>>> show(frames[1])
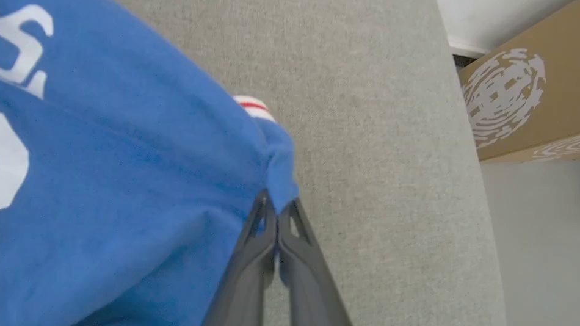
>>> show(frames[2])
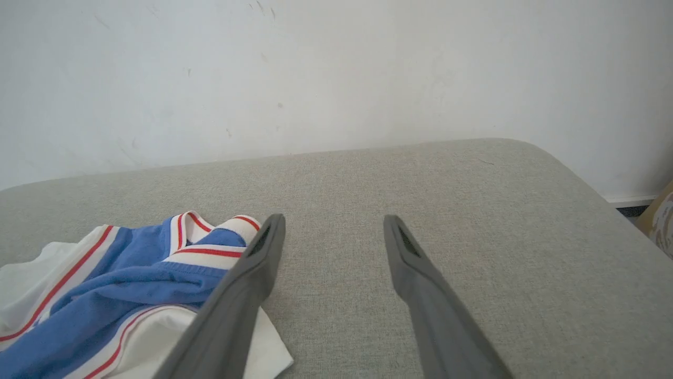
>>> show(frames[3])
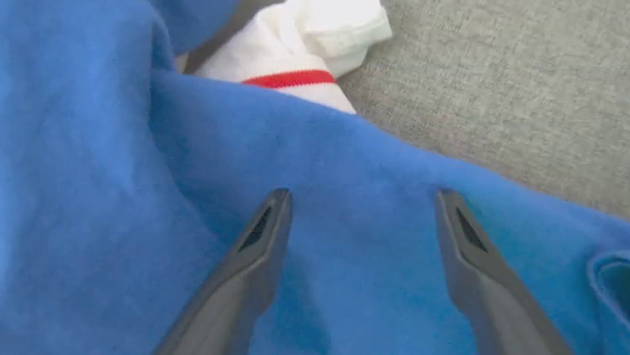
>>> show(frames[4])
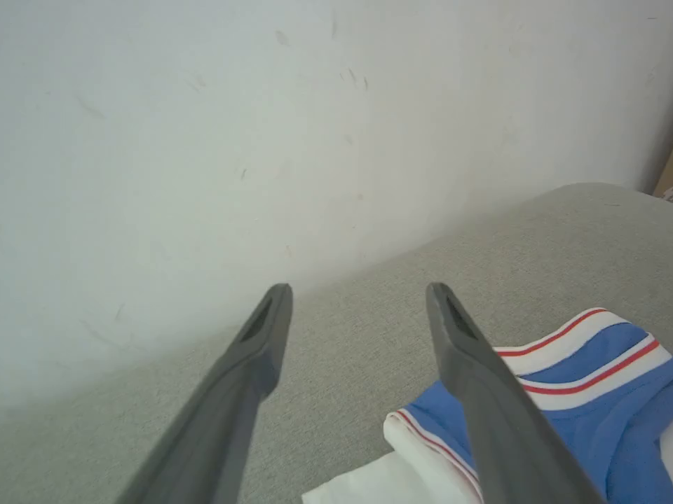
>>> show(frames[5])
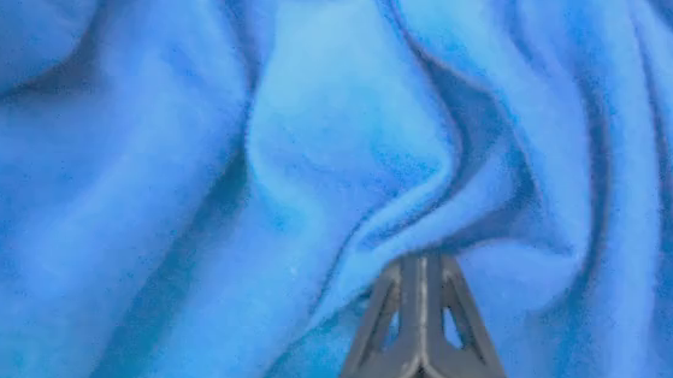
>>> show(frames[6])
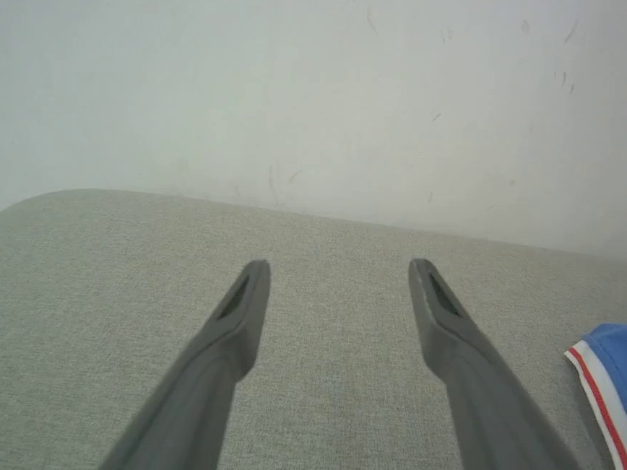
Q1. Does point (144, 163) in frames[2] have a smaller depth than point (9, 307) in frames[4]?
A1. No

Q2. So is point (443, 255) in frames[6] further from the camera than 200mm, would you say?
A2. Yes

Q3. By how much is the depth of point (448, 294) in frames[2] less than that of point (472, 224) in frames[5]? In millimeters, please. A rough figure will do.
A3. 45mm

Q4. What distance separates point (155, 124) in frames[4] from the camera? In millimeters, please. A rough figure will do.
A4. 372mm

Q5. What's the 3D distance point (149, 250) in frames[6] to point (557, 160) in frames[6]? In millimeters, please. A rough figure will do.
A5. 575mm

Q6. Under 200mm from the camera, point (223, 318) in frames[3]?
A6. Yes

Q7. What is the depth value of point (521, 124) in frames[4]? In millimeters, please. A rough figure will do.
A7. 581mm

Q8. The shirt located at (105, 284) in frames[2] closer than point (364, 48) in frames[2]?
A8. Yes

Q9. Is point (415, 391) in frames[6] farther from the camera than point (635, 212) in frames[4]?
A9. No

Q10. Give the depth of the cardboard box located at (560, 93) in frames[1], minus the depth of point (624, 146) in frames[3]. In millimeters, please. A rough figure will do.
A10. 450mm

